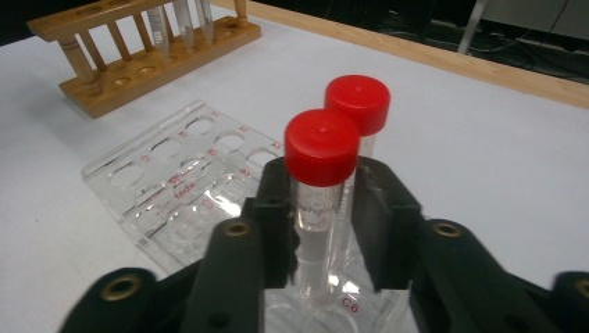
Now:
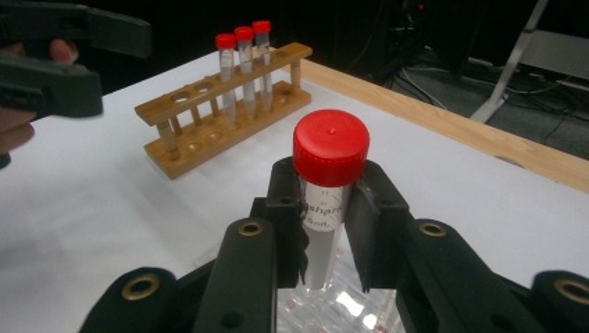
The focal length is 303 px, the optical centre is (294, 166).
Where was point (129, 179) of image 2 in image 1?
[41, 122]
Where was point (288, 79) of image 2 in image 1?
[233, 14]
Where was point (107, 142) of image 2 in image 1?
[15, 87]
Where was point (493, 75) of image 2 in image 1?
[457, 36]
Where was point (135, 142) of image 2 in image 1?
[52, 85]
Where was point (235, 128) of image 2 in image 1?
[171, 61]
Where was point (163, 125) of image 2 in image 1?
[70, 46]
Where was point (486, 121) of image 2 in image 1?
hidden
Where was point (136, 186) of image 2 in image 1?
[50, 129]
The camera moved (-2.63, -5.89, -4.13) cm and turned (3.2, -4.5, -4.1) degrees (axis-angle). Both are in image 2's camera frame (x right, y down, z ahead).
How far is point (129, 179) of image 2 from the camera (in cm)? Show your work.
Same point in image 1: (41, 122)
Lens distortion: small
Without the rotation = (41, 122) rotated by (-3.2, 4.5, 4.1) degrees = (84, 125)
Shift in y = 125 - 179 = -54 px
Pixels from centre = 125 - 166 = -41 px
Depth = (focal length × move down - pixels from centre × move ahead) / shift = (303 × (-5.89) - (-41) × (-4.13)) / (-54) = (-1784.67 - 169.33) / (-54) = -1954 / (-54) = 36.2 cm
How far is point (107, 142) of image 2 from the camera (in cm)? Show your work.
Same point in image 1: (15, 87)
Lens distortion: small
Without the rotation = (15, 87) rotated by (-3.2, 4.5, 4.1) degrees = (65, 92)
Shift in y = 92 - 142 = -50 px
Pixels from centre = 92 - 166 = -74 px
Depth = (focal length × move down - pixels from centre × move ahead) / shift = (303 × (-5.89) - (-74) × (-4.13)) / (-50) = (-1784.67 - 305.62) / (-50) = -2090.29 / (-50) = 41.8 cm
